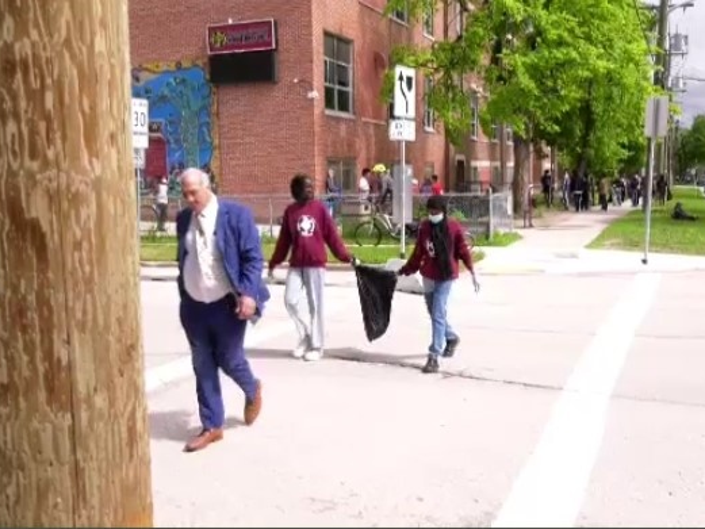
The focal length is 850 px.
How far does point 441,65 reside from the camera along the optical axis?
2614cm

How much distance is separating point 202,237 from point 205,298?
35 centimetres

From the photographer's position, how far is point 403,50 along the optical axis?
87.6ft

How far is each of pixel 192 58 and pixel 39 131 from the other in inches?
934

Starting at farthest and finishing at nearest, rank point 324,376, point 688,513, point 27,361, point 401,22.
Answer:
1. point 401,22
2. point 324,376
3. point 688,513
4. point 27,361

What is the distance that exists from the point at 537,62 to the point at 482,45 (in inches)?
87.8

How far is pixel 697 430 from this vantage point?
5219 mm

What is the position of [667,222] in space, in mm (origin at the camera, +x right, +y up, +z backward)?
(9698, 1291, -25749)

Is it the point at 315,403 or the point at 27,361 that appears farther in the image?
the point at 315,403

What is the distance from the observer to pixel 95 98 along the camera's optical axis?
300cm

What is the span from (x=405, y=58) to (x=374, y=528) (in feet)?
77.8

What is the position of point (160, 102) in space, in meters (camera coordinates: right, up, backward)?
(-5.86, 4.96, -26.34)

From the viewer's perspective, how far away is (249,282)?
196 inches

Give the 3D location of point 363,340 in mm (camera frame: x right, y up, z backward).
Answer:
(112, -771, -8669)

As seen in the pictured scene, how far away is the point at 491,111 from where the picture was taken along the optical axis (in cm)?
2466

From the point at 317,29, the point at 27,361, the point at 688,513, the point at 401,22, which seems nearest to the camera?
the point at 27,361

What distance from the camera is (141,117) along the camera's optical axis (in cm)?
1544

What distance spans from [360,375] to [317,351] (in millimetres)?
833

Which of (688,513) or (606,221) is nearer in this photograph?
(688,513)

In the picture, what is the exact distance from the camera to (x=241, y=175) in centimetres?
2513

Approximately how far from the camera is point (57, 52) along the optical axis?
9.56 ft

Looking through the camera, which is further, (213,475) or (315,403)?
(315,403)

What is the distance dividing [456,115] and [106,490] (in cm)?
2462
